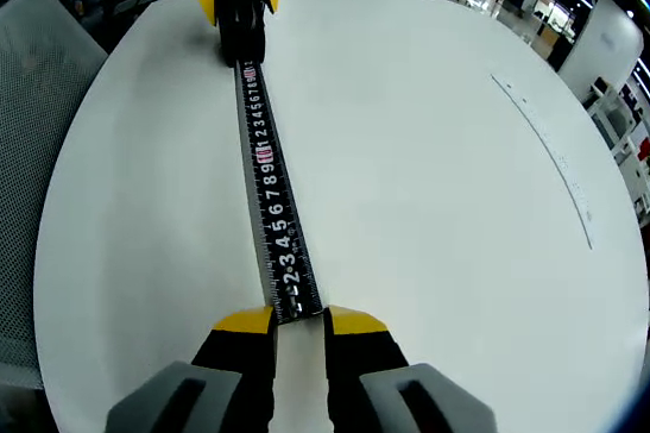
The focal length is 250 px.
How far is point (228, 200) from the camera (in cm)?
16.2
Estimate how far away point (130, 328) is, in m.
0.116
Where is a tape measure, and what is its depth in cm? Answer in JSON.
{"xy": [278, 237], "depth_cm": 13.7}
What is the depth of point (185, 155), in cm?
17.9
